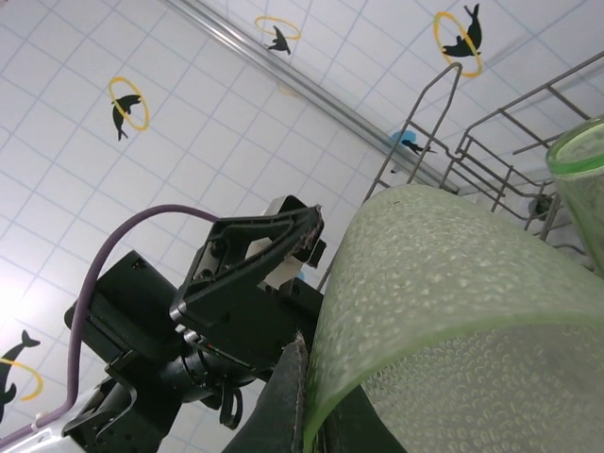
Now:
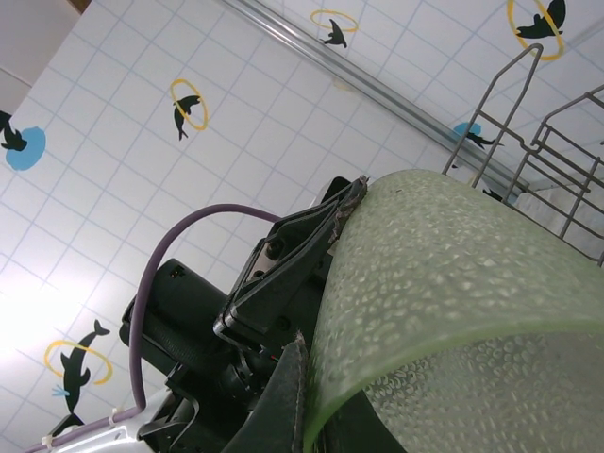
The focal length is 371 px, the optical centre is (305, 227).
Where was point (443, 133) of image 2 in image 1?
[382, 140]
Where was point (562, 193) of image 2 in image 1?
[484, 198]
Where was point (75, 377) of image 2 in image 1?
[0, 394]
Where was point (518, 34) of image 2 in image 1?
[444, 52]
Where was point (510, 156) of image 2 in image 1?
[440, 161]
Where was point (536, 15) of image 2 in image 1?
[458, 36]
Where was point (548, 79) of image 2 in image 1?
[471, 94]
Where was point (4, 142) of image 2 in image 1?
out of view
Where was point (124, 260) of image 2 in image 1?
[56, 265]
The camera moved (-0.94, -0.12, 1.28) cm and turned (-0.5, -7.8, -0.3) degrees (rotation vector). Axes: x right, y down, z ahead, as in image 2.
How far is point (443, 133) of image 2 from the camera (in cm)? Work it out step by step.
Match in image 1: (382, 140)
Lens distortion: small
Corrected for the turn = (382, 140) rotated by (0.5, 7.8, 0.3) degrees = (437, 134)
Disparity in x = 437 - 443 = -6 px, too small to triangulate
Estimated depth ≈ 75.5 cm
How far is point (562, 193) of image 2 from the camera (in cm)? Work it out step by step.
Match in image 1: (484, 198)
Lens distortion: small
Corrected for the turn = (484, 198) rotated by (0.5, 7.8, 0.3) degrees = (551, 193)
Disparity in x = 551 - 562 = -11 px
Pixels from centre = 551 - 305 = 246 px
Depth = (focal length · move right - pixels from centre · move ahead) / disparity = (371 · (-0.94) - 246 · 1.28) / (-11) = (-348.74 - 314.88) / (-11) = -663.62 / (-11) = 60.3 cm
